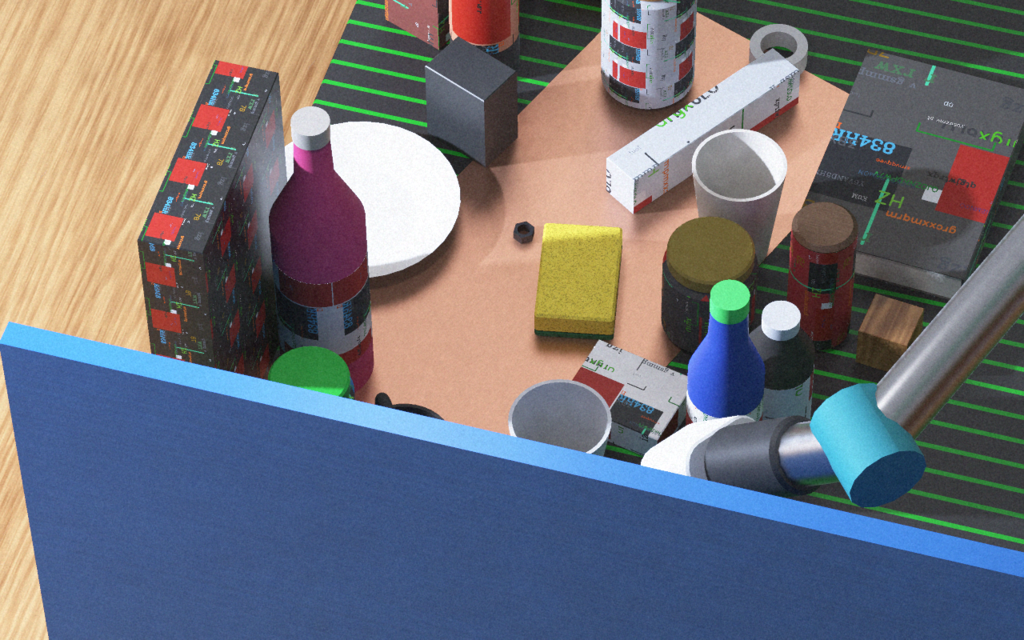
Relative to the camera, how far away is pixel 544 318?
349.2cm

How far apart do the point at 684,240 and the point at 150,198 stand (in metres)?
1.164

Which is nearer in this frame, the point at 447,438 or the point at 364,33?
the point at 447,438

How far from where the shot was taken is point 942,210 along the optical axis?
355.1 centimetres

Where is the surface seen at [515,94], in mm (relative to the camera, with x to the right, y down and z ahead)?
(3, -190, 3600)

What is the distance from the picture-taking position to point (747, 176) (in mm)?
3543

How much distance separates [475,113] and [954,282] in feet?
1.390

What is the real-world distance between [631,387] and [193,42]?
1.314 metres

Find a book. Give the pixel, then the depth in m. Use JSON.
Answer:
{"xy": [921, 169], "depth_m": 3.579}

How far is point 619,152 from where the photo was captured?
357.8 centimetres

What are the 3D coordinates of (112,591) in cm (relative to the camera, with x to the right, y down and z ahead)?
(-29.8, 20.3, 319.1)

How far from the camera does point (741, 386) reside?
10.800 ft

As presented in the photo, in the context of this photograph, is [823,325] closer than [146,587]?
No

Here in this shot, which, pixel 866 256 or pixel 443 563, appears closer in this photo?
pixel 443 563

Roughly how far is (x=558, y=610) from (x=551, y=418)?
384 millimetres

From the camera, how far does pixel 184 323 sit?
10.764 ft

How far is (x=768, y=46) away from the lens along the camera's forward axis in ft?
12.155

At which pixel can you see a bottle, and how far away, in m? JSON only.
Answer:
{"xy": [321, 254], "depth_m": 3.327}

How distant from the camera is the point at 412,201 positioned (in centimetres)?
359.8
